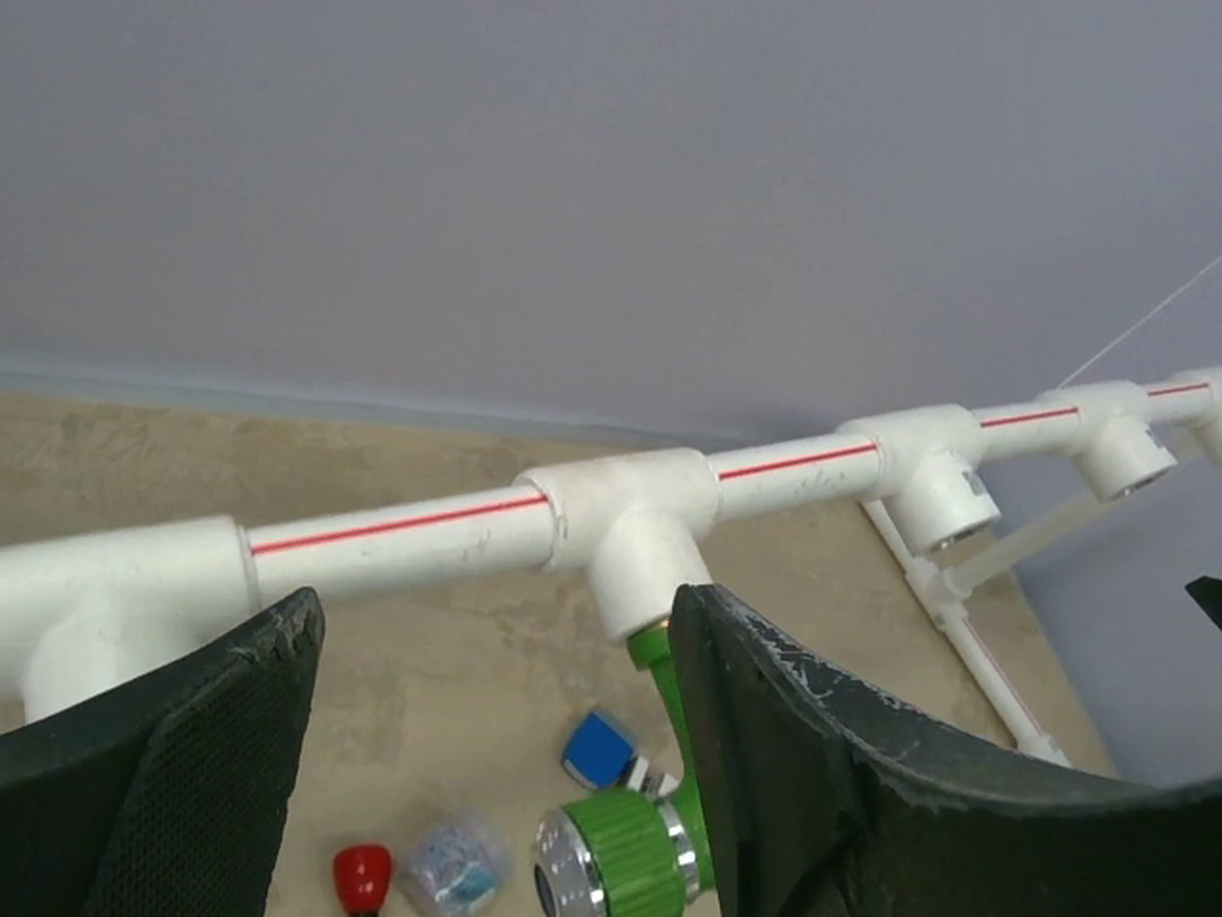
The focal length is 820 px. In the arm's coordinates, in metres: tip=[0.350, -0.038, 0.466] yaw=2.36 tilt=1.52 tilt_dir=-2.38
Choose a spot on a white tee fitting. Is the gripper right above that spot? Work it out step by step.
White tee fitting: at (928, 488)
Spot straight below the gripper: below the image
Gap right in the image: about 0.189 m
Gap up in the image: about 0.122 m
Image right, in the arm's axes = (cos(yaw), sin(yaw)) = (cos(2.36), sin(2.36)) = (-0.710, 0.704)
Image up, in the arm's axes = (-sin(yaw), cos(yaw)) = (-0.704, -0.710)
Move = gap right * image right + gap up * image up = 0.189 * (-0.710, 0.704) + 0.122 * (-0.704, -0.710) = (-0.220, 0.046) m
Goal = tip + move = (0.350, -0.038) + (-0.220, 0.046) = (0.130, 0.008) m
Distance to move = sqrt((-0.220)^2 + 0.046^2) = 0.225 m
Lined up (within 0.02 m)? 0.225 >= 0.02, so no
